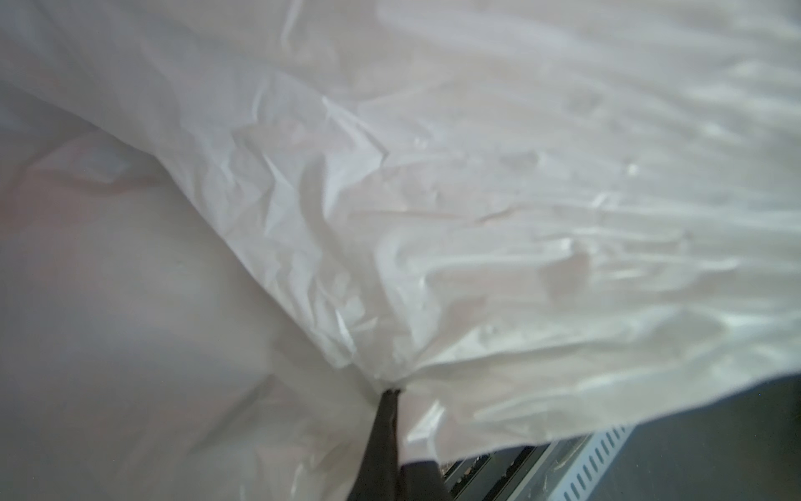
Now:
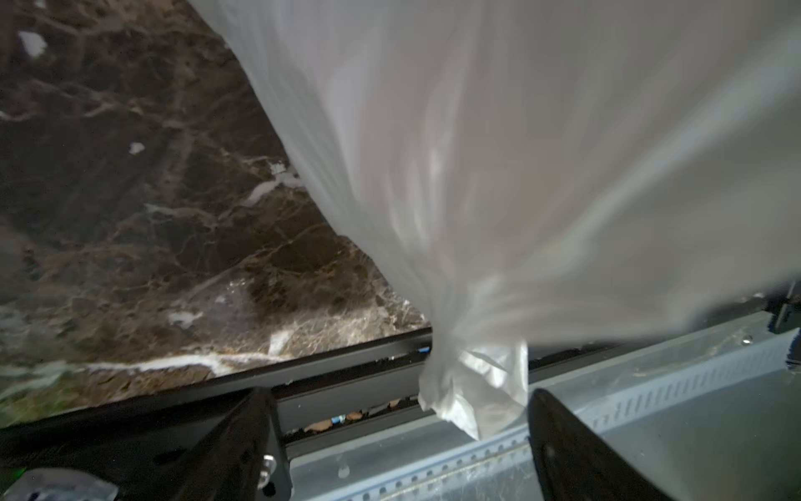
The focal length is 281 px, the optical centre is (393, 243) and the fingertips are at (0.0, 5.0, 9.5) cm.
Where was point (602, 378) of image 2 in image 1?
[534, 487]
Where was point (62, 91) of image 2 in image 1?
out of view
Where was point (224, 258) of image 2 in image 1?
out of view
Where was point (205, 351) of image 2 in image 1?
out of view
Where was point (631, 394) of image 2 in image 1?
[563, 487]
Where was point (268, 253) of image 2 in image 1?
out of view
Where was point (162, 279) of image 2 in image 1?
out of view
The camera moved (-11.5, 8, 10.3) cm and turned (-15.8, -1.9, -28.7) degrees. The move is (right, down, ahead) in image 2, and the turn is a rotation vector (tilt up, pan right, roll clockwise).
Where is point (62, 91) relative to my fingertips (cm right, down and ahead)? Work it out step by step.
In image 1: out of view, so can't triangulate
Depth by eye ≈ 9.4 cm
Right of the camera ≈ -11.1 cm
Down from the camera ≈ -4.8 cm
From the fingertips = (right, down, depth) − fingertips = (-11.1, -4.8, 9.4) − (0.0, 5.0, 9.5) = (-11.1, -9.8, -0.1) cm
Between the fingers? no
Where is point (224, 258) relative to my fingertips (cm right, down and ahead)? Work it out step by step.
In image 1: out of view, so can't triangulate
Depth by eye ≈ 12.2 cm
Right of the camera = (x − centre x) × depth / focal length = (224 − 393) × 12.2 / 281 = -7.3 cm
Down from the camera = (y − centre y) × depth / focal length = (258 − 243) × 12.2 / 281 = 0.7 cm
From the fingertips = (right, down, depth) − fingertips = (-7.3, 0.7, 12.2) − (0.0, 5.0, 9.5) = (-7.3, -4.3, 2.7) cm
Between the fingers? no
